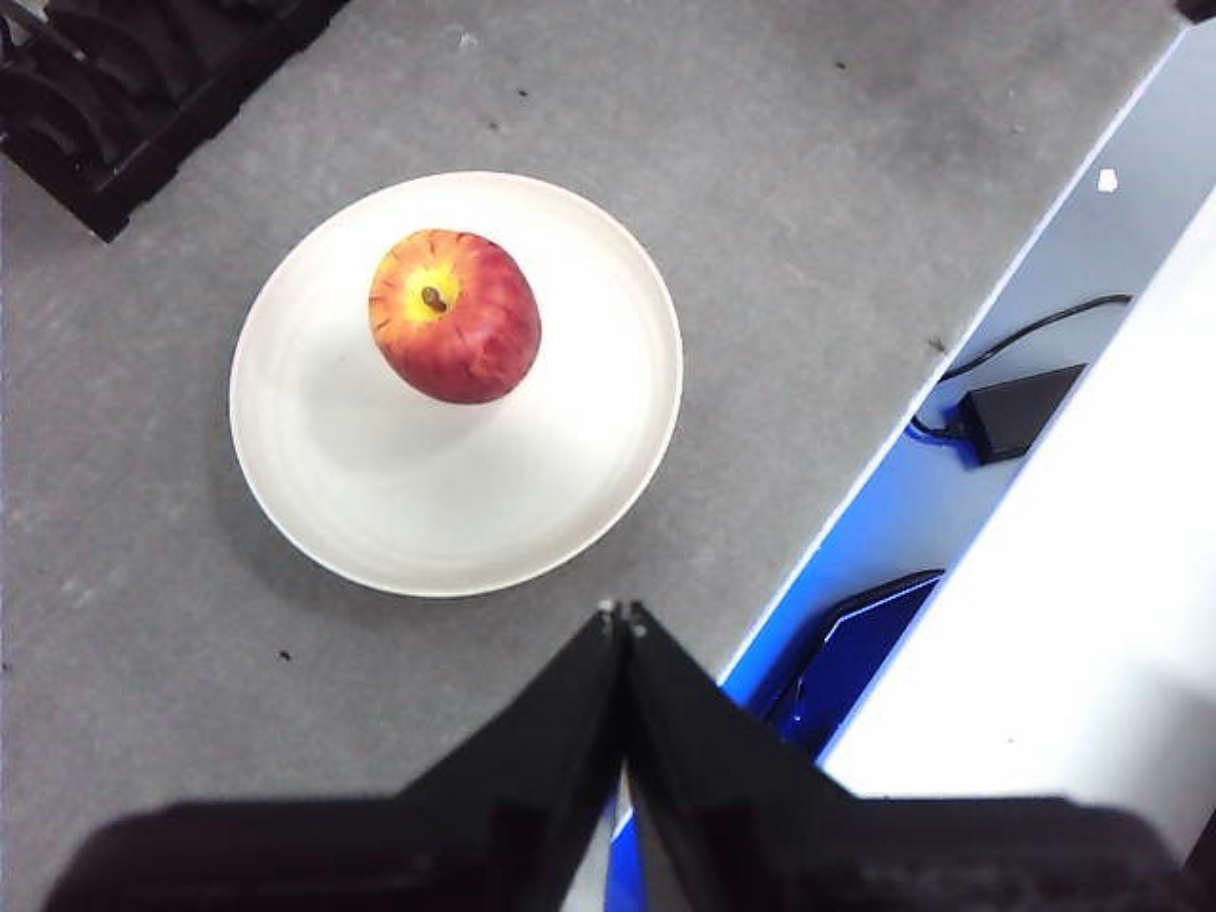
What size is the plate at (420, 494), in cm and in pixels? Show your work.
Physical span ~ 20.1 cm
Edge pixels: (230, 384), (681, 384)
Span in pixels = 681 - 230 = 451 px
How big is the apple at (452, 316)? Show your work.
Physical span ~ 6.9 cm
Edge pixels: (369, 306), (541, 327)
Span in pixels = sqrt((541 - 369)**2 + (327 - 306)**2) = 173 px
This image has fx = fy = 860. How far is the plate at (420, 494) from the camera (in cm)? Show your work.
Distance from the camera = focal length * physical span / span in pixels = 860 * 20.1 / 451 = 38.3 cm
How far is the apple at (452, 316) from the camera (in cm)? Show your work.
Distance from the camera = focal length * physical span / span in pixels = 860 * 6.9 / 173 = 34.3 cm
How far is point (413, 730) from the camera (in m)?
0.36
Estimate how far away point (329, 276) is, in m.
0.41
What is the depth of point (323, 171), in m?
0.45
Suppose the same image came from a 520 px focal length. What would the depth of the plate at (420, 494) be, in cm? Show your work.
Distance from the camera = focal length * physical span / span in pixels = 520 * 20.1 / 451 = 23.2 cm
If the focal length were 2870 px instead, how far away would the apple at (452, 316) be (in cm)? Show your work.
Distance from the camera = focal length * physical span / span in pixels = 2870 * 6.9 / 173 = 114.5 cm
